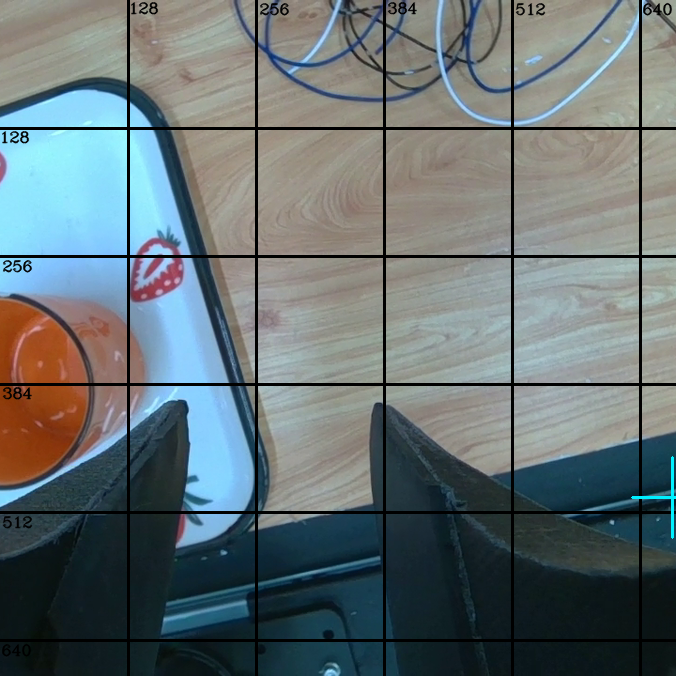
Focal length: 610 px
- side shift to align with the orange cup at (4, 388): 15 cm to the left
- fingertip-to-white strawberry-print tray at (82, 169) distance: 25 cm
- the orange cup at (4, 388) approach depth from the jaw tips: 11 cm
